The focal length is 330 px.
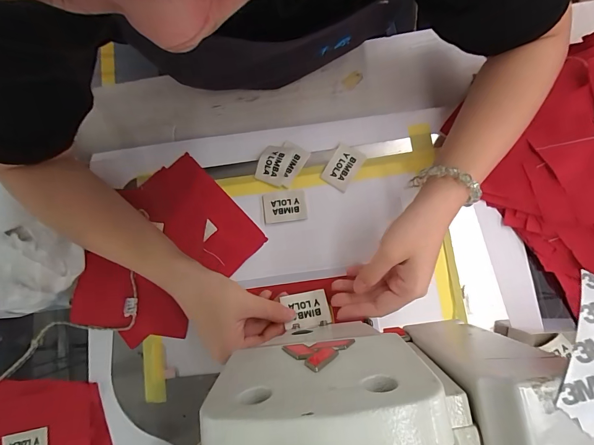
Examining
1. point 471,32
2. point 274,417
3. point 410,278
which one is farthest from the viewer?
point 471,32

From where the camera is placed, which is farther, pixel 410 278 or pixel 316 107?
pixel 316 107

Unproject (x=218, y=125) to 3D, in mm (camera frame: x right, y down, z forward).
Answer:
(-104, -128, 431)

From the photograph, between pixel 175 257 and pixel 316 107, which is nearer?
pixel 175 257

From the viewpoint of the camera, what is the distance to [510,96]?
291mm

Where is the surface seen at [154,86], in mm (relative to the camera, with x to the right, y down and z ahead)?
(-198, -189, 453)

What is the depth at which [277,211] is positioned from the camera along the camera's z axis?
38.1 centimetres

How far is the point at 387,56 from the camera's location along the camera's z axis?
423 mm

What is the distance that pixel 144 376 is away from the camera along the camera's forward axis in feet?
1.22

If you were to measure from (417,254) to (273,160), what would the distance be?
0.19 metres

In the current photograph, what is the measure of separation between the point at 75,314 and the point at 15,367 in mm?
101

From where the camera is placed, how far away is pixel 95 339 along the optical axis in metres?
0.38

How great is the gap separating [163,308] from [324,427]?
1.045 feet

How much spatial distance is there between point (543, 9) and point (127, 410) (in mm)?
575

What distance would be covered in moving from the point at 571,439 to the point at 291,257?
278mm

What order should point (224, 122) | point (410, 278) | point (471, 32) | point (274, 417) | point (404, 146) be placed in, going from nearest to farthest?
point (274, 417) → point (410, 278) → point (471, 32) → point (404, 146) → point (224, 122)

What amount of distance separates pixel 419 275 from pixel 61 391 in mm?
418

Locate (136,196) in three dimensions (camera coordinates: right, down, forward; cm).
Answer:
(-19.8, -3.2, 40.1)

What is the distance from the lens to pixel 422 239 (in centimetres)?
28.3

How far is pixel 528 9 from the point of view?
0.28 m

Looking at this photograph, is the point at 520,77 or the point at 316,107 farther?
the point at 316,107

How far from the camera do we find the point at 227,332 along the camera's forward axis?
11.44 inches

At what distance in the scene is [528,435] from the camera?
11.6 centimetres
